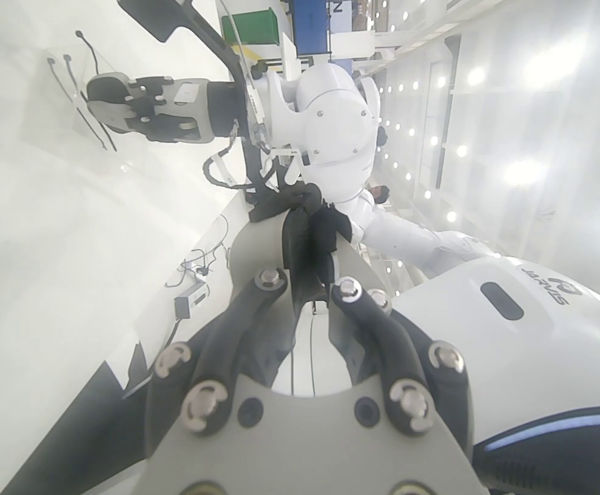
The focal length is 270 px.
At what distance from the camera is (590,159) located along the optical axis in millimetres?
4244

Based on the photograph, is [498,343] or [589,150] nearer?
[498,343]

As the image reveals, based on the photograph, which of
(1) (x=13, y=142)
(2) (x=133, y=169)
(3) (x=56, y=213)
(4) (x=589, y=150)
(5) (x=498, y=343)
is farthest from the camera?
(4) (x=589, y=150)

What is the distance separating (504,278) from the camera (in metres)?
0.370

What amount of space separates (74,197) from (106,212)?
41 millimetres

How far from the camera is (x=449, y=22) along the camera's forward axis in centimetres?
519.7

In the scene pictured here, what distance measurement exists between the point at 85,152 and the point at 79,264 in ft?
0.384

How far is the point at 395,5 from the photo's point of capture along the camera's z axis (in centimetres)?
566.6

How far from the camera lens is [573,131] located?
4.306 m

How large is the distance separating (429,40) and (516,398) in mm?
8039

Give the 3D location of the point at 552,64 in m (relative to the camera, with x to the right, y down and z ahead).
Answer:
(4.497, -3.263, 4.219)

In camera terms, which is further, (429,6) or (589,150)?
(429,6)

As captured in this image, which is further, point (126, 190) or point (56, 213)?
point (126, 190)

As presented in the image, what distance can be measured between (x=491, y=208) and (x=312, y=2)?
5.841 meters

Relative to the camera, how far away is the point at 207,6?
0.555 metres

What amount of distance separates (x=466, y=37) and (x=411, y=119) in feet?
6.335

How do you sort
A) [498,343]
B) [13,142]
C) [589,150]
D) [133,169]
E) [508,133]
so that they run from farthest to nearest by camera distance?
[508,133] → [589,150] → [133,169] → [498,343] → [13,142]

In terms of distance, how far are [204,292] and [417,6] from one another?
7.806 m

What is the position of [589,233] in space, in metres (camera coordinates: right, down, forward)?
(5.317, -0.272, 4.635)

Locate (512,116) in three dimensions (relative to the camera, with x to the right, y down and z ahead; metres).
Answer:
(4.313, -2.659, 4.957)

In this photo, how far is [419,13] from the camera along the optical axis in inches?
223.75

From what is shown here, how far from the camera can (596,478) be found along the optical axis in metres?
0.275

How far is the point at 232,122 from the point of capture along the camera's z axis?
272 mm
